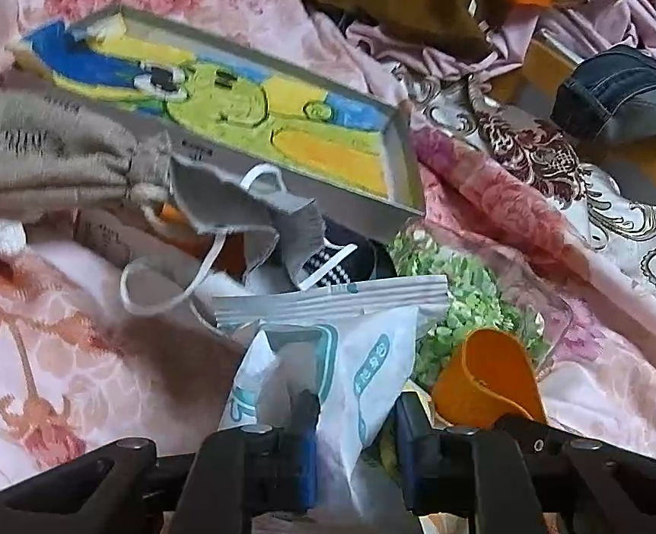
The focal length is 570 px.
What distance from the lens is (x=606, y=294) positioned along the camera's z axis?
454 mm

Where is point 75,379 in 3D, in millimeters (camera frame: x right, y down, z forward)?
(-113, 50, 234)

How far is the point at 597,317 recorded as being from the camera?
46.1 cm

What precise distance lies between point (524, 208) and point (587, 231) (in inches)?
3.03

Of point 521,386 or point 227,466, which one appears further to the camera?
point 521,386

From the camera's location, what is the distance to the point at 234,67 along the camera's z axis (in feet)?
2.032

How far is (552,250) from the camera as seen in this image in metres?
0.488

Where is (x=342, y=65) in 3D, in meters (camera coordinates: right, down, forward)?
(0.018, -0.266, 0.724)

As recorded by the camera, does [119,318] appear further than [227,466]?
Yes

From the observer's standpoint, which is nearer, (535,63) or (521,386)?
(521,386)

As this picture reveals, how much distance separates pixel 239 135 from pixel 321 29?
0.355 metres

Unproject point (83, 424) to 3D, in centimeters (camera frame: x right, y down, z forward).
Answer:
(-10.7, 6.8, 22.6)

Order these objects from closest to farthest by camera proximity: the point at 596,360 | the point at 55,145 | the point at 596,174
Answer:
the point at 55,145
the point at 596,360
the point at 596,174

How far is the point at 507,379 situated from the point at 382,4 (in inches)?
25.80

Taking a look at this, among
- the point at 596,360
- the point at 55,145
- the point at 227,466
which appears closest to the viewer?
the point at 227,466

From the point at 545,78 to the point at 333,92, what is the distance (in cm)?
32.8

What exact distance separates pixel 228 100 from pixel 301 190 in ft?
0.642

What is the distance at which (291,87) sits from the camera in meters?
0.628

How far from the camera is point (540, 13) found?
742mm

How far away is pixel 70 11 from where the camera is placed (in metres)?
0.585

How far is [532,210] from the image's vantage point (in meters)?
0.505

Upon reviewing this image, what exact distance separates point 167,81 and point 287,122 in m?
0.132

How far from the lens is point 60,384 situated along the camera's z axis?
9.05 inches
